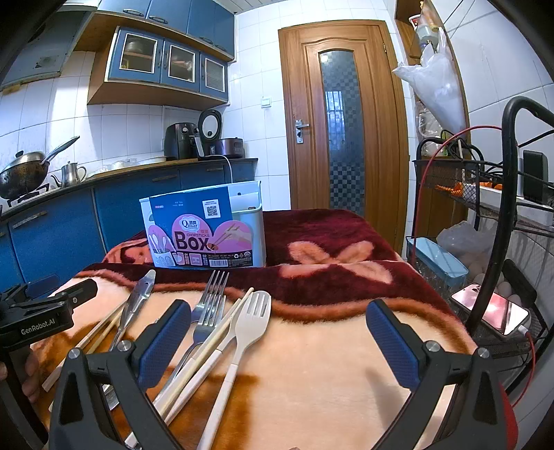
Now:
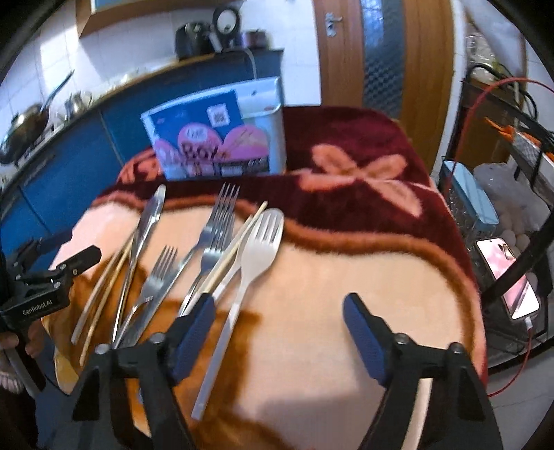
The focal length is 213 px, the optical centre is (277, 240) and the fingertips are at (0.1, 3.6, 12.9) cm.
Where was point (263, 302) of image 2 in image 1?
[258, 366]
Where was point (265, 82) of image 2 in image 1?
[250, 184]
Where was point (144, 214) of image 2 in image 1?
[134, 292]
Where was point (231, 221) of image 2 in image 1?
[222, 302]
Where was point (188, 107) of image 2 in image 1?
[186, 197]
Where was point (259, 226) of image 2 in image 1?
[249, 303]
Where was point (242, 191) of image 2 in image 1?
[230, 279]
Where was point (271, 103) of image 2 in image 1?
[255, 203]
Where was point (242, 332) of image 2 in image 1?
[240, 392]
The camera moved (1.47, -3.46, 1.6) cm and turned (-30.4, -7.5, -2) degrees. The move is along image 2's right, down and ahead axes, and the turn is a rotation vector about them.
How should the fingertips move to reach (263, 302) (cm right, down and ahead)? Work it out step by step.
Match in image 1: (258, 366)
Lens distortion: too large to triangulate
Estimated depth ≈ 14.8 cm
Right of the camera ≈ -1.0 cm
Down from the camera ≈ 4.5 cm
Offset = (right, down, depth) - fingertips = (-1.0, 4.5, 14.8) - (0.1, 3.6, 12.9) = (-1.1, 0.9, 1.9) cm
Would the fingertips close on that exact spot? no
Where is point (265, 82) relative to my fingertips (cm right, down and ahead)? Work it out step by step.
Match in image 1: (250, 184)
Lens distortion: too large to triangulate
Estimated depth ≈ 21.7 cm
Right of the camera ≈ -1.5 cm
Down from the camera ≈ -20.1 cm
Offset = (right, down, depth) - fingertips = (-1.5, -20.1, 21.7) - (0.1, 3.6, 12.9) = (-1.6, -23.7, 8.8) cm
Would the fingertips close on that exact spot? no
